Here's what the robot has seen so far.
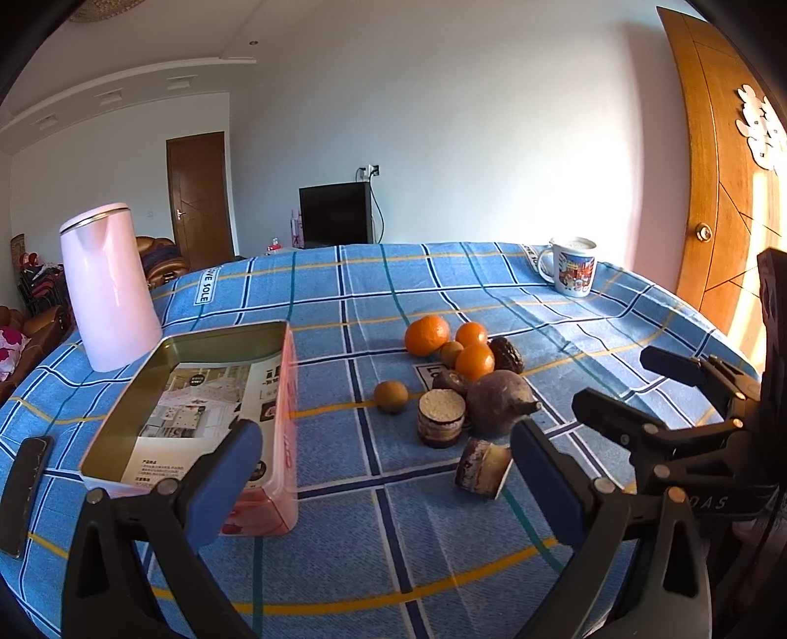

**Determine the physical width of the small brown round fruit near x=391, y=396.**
2.9 centimetres

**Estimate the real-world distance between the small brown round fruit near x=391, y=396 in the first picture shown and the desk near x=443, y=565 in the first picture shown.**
13.3 centimetres

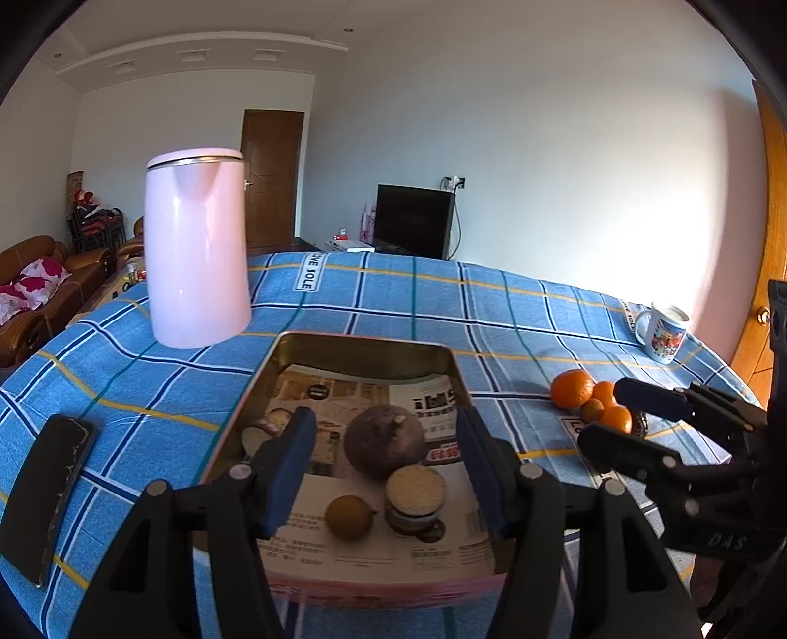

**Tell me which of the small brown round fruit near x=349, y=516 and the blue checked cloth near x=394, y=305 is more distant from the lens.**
the blue checked cloth

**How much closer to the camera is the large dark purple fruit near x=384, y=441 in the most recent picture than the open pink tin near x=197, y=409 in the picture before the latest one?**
7.1 centimetres

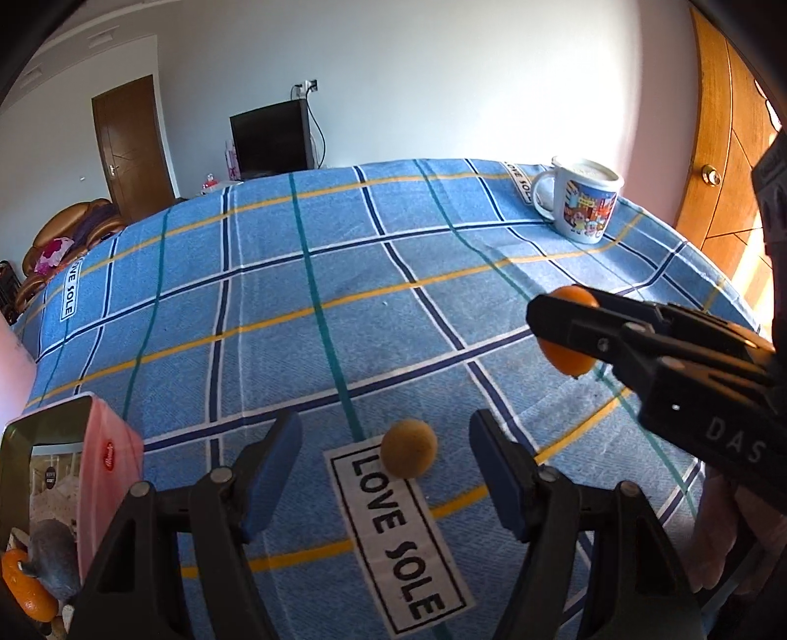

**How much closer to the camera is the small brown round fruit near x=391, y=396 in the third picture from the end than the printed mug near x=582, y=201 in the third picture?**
4.3 centimetres

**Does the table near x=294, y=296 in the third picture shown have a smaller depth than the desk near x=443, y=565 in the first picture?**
no

